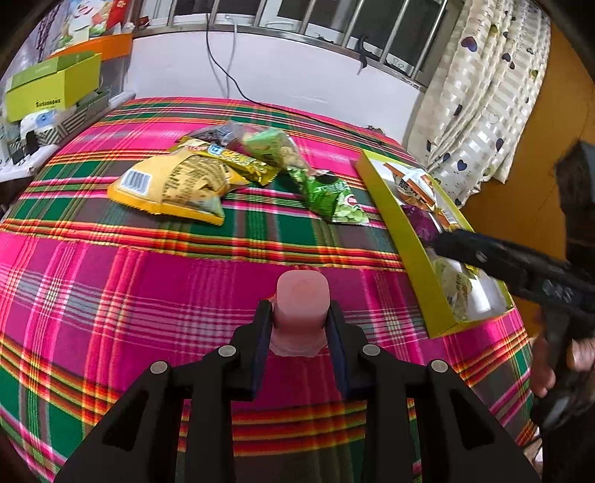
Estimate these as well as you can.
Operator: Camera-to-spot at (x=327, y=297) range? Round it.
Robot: ~10 cm
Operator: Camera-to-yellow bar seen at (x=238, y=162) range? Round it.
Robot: ~23 cm
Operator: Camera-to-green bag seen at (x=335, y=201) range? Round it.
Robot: ~21 cm
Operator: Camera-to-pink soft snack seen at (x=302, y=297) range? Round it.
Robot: ~10 cm
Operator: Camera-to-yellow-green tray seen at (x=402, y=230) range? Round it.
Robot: ~22 cm
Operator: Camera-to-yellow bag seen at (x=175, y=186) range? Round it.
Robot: ~14 cm
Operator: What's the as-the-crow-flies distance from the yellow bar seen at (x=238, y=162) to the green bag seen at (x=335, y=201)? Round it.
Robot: ~11 cm
